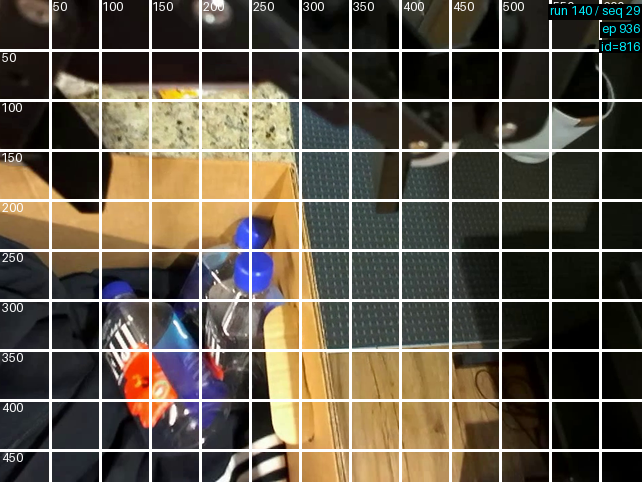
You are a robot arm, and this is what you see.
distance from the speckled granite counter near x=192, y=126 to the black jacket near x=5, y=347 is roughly 28.6 cm
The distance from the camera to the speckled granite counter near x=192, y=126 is 55.1 cm.
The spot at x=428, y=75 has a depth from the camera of 11.5 cm.
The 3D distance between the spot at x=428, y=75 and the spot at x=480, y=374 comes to 165.5 cm.
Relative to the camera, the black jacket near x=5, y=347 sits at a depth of 38.8 cm.
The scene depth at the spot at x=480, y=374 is 161.6 cm.
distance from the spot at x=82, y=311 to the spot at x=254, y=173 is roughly 25.0 cm
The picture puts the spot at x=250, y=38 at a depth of 7.4 cm.
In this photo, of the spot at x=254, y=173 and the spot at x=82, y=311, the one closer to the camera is the spot at x=254, y=173.
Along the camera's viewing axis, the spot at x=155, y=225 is 45.3 cm out.
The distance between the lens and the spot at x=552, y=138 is 190.0 cm.
